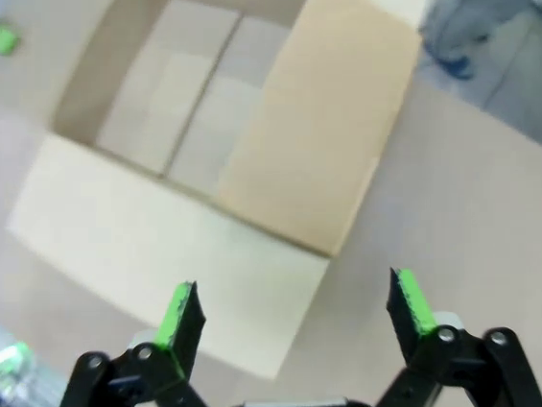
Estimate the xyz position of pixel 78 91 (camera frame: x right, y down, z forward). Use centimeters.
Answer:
(-24.0, -13.8, 37.1)

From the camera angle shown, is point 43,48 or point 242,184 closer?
point 242,184

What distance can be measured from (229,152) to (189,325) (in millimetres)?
328

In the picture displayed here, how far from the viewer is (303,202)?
0.307 metres

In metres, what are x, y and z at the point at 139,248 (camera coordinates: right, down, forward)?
(-0.128, 0.043, 0.322)

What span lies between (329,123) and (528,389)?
272 millimetres

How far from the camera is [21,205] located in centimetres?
34.1

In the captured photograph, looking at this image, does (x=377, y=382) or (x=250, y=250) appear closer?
(x=250, y=250)

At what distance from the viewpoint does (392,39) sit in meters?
0.306

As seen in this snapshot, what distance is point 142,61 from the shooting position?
453mm

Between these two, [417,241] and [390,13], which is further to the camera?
[417,241]

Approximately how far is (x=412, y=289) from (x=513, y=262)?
38.7 cm

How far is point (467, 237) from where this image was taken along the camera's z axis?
39.7cm

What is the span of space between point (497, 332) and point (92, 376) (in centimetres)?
12.2

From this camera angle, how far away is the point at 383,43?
1.002ft

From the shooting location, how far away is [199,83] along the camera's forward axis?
44.0 cm

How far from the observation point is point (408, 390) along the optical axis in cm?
7.5

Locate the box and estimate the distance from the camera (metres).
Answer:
[166,227], 0.324 metres
